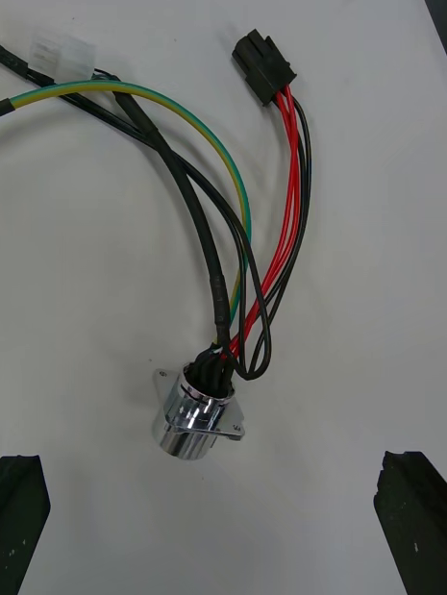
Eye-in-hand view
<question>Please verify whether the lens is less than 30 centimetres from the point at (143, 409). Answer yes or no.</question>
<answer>Yes.</answer>
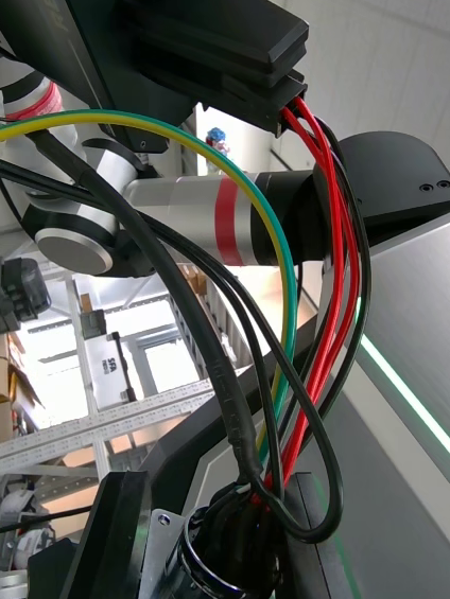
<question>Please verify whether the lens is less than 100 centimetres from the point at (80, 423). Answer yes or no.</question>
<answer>No.</answer>
